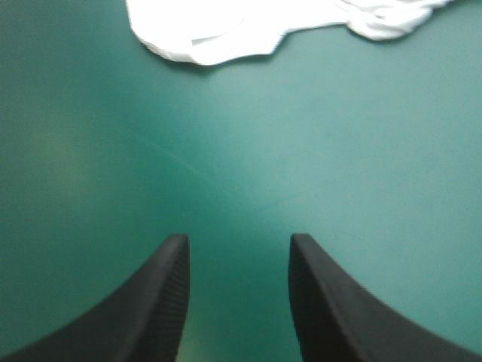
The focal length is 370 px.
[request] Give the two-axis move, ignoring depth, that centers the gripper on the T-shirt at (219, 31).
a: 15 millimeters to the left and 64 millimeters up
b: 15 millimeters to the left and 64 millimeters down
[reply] a
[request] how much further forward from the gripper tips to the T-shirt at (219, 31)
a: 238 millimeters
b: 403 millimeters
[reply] a
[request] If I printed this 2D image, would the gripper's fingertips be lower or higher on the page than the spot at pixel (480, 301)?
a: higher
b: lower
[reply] a
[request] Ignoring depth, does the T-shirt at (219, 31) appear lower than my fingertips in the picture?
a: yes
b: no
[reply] b
